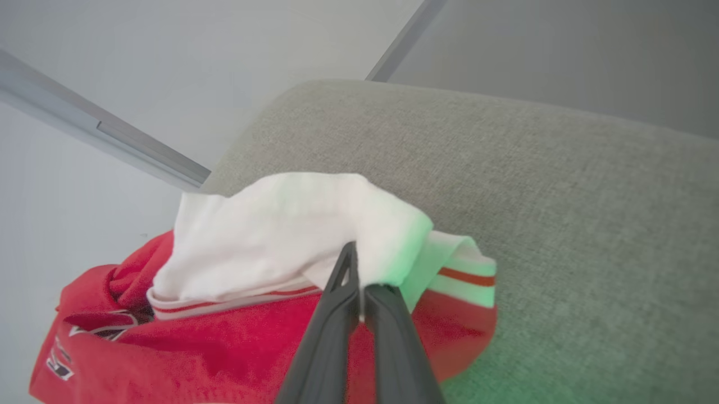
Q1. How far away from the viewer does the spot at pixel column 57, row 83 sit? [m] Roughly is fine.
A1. 0.36 m.

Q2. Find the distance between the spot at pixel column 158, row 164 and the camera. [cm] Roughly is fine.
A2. It's 45 cm away.

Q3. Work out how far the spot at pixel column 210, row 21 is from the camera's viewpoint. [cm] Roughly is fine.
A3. Its depth is about 44 cm.

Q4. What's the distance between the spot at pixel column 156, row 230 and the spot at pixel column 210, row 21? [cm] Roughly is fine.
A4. approx 36 cm

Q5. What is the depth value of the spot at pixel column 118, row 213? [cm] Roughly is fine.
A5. Approximately 42 cm.

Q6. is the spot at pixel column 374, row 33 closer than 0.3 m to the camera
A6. no

